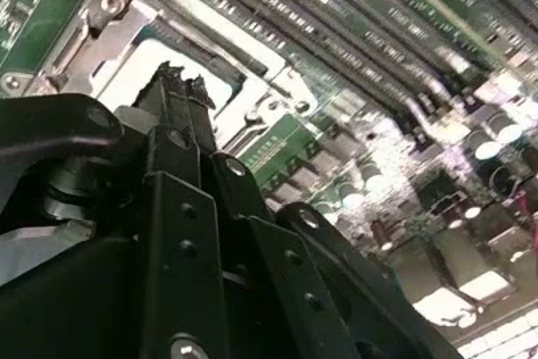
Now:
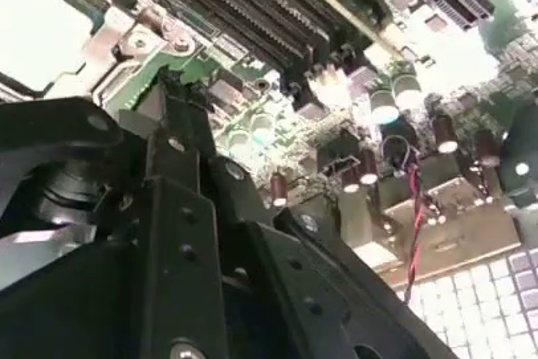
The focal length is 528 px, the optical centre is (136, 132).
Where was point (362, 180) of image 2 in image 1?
[466, 215]
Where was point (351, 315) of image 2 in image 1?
on the gripper
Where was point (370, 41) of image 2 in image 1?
[481, 84]
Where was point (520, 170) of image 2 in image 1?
out of view
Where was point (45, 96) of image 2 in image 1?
hidden
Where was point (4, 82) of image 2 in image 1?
hidden
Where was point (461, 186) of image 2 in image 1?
out of view
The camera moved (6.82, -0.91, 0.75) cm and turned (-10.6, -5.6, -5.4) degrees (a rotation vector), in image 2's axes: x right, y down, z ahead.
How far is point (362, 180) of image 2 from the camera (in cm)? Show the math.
Same point in image 1: (466, 215)
Lens distortion: small
Corrected for the turn = (466, 215) rotated by (10.6, 5.6, 5.4) degrees = (530, 154)
Disparity in x = 530 - 362 = 168 px
Pixels from centre = 530 - 136 = 394 px
Depth = (focal length · move right - pixels from centre · move ahead) / disparity = (528 · 6.82 - 394 · 0.75) / 168 = (3600.96 - 295.5) / 168 = 3305.46 / 168 = 19.7 cm
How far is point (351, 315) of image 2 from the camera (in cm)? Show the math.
Same point in image 1: it moves with the camera, so can't triangulate
Depth by eye ≈ 9.5 cm
